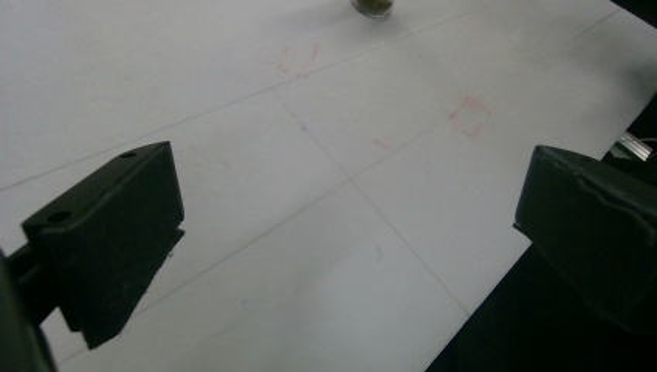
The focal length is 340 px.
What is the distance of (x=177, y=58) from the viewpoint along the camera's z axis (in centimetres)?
24.2

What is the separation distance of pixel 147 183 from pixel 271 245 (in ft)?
0.39

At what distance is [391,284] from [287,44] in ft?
0.67

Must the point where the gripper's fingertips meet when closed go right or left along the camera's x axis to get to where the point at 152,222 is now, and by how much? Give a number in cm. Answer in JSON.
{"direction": "left", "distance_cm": 4.5}

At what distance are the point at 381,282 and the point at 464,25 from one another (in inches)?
12.06

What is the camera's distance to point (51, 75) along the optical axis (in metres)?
0.21

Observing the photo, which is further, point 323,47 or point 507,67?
point 507,67

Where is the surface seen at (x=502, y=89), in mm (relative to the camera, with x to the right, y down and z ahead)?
(165, -92, 318)

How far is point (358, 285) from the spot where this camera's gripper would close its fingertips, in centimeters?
10.1

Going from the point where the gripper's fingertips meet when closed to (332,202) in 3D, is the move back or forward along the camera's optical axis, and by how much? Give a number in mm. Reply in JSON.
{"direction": "forward", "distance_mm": 104}

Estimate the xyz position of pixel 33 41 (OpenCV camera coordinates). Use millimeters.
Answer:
(-195, -96, 220)

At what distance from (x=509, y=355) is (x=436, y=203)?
0.10 m

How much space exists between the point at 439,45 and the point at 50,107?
31.7cm

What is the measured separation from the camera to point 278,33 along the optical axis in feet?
0.93

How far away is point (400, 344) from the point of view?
0.18 m

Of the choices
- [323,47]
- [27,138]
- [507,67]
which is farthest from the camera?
[507,67]

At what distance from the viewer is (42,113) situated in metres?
0.20

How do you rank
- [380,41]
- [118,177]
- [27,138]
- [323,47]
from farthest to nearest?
[380,41], [323,47], [27,138], [118,177]

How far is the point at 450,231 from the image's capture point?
222 millimetres

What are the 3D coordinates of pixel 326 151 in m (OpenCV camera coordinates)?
(-0.002, -0.024, 0.231)

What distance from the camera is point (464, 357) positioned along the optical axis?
0.591 feet

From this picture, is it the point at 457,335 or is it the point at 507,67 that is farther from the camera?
the point at 507,67

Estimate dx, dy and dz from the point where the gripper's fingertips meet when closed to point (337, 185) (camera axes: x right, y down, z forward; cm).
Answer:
(0.1, 0.4, 11.1)

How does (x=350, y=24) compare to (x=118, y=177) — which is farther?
(x=350, y=24)

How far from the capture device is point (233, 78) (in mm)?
244

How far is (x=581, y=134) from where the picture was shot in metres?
0.31
